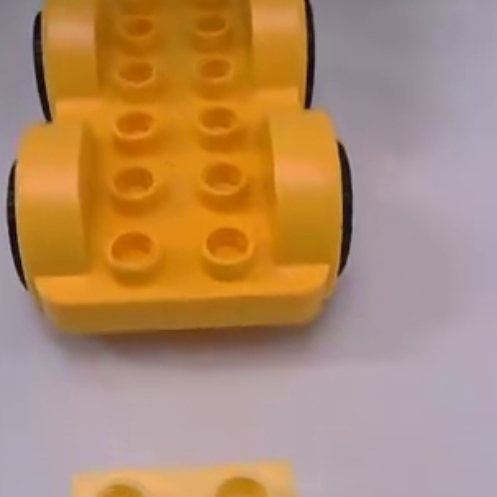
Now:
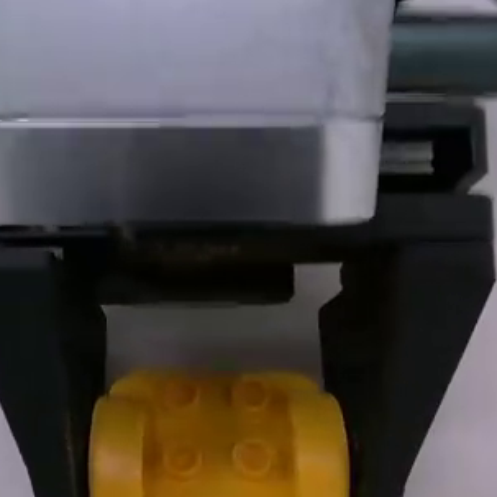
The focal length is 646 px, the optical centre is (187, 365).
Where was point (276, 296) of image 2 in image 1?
out of view
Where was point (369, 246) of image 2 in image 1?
out of view
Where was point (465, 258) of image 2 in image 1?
out of view
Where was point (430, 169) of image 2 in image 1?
out of view
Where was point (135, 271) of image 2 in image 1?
out of view
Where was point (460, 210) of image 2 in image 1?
out of view
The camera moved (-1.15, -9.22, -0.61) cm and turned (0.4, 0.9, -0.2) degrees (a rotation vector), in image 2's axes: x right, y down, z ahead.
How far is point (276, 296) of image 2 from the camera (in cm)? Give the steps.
Match in image 1: out of view, so can't triangulate
Depth ~ 16.6 cm
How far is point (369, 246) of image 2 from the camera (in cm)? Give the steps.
Match in image 1: out of view, so can't triangulate
Depth ~ 11.5 cm
